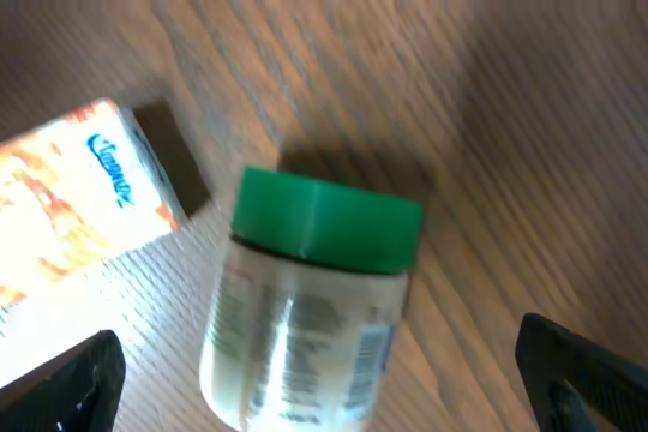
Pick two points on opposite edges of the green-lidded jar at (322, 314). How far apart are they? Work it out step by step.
Real span ≈ 5.9 cm
Edges: (217, 289), (392, 331)
Span in the image = sqrt((392 - 217)^2 + (331 - 289)^2) = 180 px
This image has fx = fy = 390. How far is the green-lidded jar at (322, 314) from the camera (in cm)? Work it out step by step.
Distance from the camera = focal length * real span / span in the image = 390 * 5.9 / 180 = 12.8 cm
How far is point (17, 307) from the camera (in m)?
0.168
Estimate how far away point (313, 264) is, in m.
0.119
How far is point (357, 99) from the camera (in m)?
0.173
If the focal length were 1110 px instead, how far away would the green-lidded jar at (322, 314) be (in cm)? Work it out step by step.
Distance from the camera = focal length * real span / span in the image = 1110 * 5.9 / 180 = 36.4 cm
